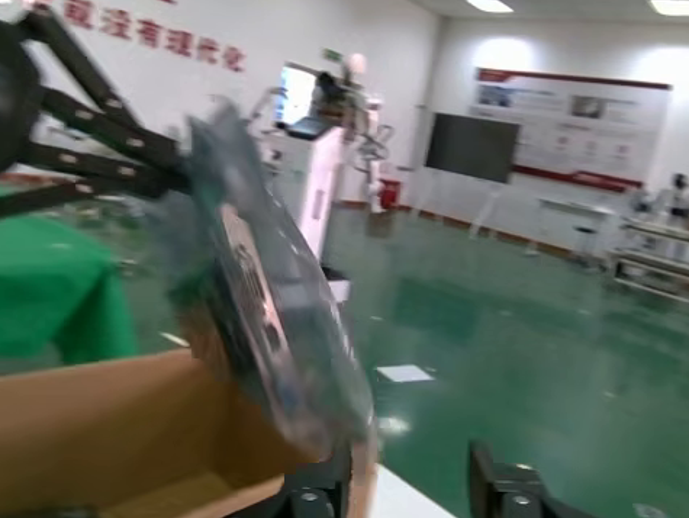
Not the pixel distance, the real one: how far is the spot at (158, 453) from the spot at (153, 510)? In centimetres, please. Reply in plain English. A string stretched from the spot at (158, 453) to the spot at (153, 510) would measure 6 centimetres.
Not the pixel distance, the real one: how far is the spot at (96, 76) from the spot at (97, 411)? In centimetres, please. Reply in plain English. A string stretched from the spot at (96, 76) to the spot at (97, 411) would measure 37 centimetres.
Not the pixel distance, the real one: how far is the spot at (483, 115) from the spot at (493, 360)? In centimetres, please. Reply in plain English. A string stretched from the spot at (483, 115) to the spot at (493, 360) would measure 542 centimetres.
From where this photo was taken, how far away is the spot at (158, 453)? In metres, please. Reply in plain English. Looking through the camera, the spot at (158, 453) is about 0.62 metres away.
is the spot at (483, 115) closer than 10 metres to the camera Yes.
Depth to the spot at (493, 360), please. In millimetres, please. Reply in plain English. The distance from the camera to the spot at (493, 360) is 3428 millimetres.
